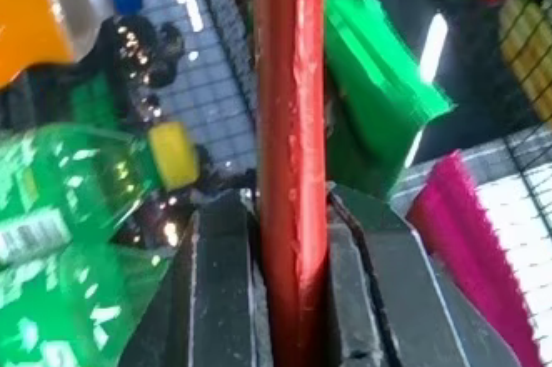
- How much length does the cap at (174, 149) have, in inches? Number only.
= 1.2
- how wide the cap at (174, 149) is, in inches? Number only.
= 0.7
